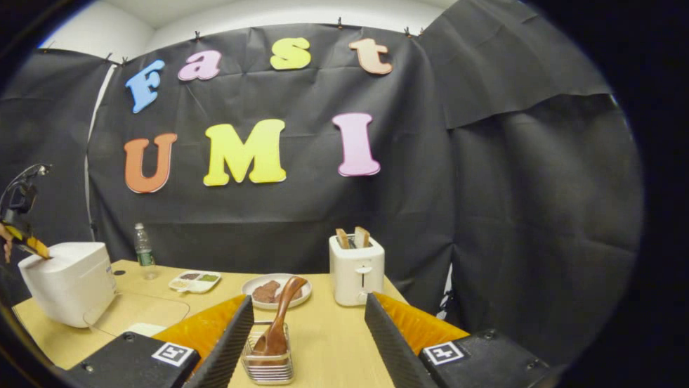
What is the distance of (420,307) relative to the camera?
3.145 feet

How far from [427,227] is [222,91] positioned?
3.851 ft

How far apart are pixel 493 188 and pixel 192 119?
51.37 inches

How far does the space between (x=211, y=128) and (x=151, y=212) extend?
523 mm

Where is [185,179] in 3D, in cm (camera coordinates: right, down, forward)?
(-67.3, -8.4, 78.1)

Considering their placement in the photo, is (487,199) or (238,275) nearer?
(238,275)

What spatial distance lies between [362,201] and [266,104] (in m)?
0.637

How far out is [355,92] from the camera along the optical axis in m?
0.946

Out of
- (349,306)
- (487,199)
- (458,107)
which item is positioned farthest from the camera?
(458,107)

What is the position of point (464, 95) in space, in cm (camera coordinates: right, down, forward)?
(55.9, -49.7, 80.8)

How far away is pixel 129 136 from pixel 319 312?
1.245 meters

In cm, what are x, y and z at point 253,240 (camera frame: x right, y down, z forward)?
(-36.1, 21.3, 83.0)

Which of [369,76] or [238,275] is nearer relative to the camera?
[238,275]

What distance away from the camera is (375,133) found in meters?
0.917

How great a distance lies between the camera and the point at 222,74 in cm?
82.8

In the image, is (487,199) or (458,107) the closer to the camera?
(487,199)

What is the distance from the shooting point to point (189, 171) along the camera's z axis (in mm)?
787

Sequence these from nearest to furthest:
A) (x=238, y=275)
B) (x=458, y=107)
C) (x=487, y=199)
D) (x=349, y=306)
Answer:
(x=349, y=306), (x=238, y=275), (x=487, y=199), (x=458, y=107)

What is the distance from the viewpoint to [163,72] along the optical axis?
0.745m

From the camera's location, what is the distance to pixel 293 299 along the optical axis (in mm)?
510

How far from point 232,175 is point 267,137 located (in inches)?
9.32

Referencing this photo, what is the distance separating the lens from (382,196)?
92.5 centimetres

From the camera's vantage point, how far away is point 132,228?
27.15 inches
